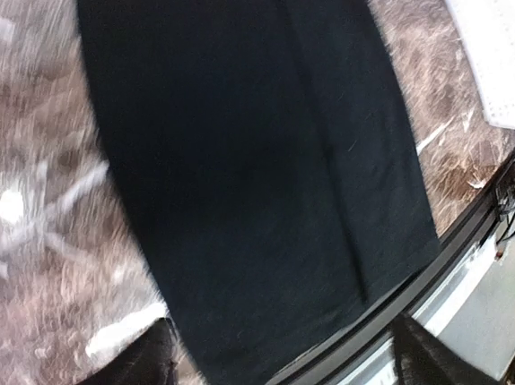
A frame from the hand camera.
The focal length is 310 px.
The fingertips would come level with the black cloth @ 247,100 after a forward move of 0.162 m.
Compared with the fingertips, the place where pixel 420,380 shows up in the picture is lower.
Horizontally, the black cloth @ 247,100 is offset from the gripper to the left.
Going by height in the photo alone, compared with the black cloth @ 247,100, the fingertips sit lower.
